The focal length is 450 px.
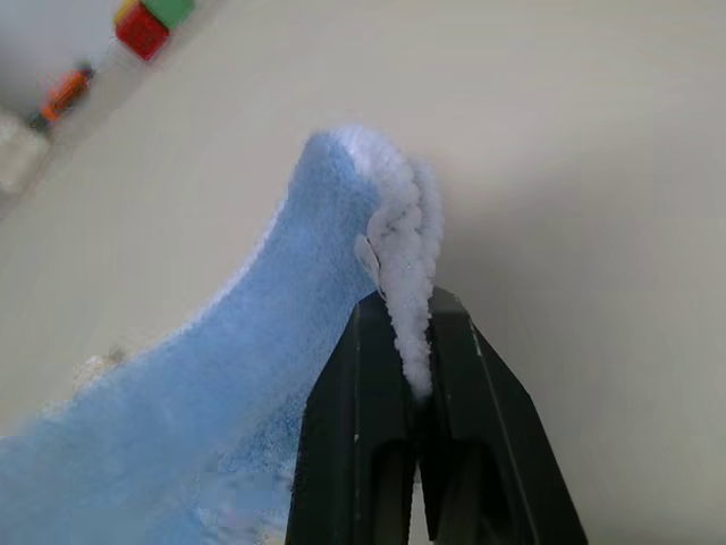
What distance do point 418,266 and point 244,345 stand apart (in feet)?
0.255

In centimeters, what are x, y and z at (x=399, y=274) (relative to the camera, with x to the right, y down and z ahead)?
(0.7, 0.0, 7.5)

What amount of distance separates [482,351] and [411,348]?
1.1cm

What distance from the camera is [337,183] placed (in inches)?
4.16

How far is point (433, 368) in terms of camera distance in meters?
0.066

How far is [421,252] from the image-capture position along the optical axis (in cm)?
7.8

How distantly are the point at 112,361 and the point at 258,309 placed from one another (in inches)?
6.39

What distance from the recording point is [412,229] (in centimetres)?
8.2

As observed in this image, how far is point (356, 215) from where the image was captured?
0.345 feet

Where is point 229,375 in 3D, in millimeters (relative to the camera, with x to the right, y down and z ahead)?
(-39, 31, 134)

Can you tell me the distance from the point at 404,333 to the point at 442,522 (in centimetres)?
2.7

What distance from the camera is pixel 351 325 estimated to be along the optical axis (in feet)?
0.232

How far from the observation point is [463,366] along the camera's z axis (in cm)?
6.4

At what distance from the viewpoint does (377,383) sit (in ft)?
0.201

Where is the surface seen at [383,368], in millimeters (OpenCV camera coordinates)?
(3, 13, 63)

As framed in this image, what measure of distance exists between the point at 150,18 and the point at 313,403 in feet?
1.760

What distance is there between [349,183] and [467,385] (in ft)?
0.184

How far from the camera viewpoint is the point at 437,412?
0.062 m
